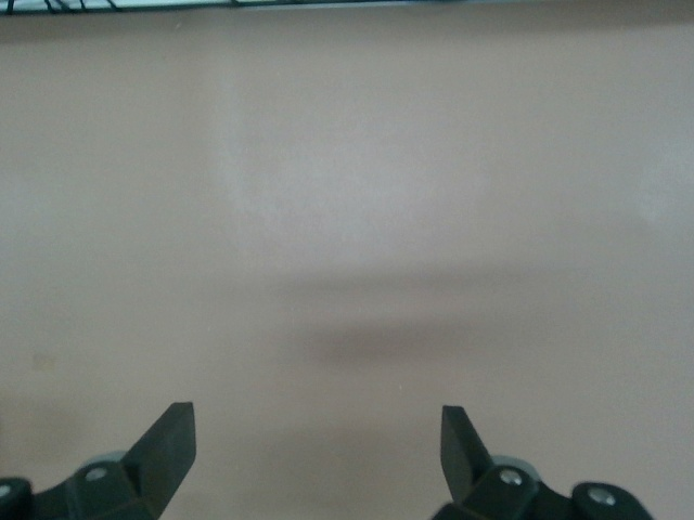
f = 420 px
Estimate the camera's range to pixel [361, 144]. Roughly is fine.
0.55 m.
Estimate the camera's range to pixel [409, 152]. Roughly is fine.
0.55 m.
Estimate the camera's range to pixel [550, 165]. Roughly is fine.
0.54 m.
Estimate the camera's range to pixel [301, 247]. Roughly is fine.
0.56 m.
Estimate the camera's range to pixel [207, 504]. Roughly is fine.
0.59 m.
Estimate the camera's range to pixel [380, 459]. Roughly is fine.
0.58 m.
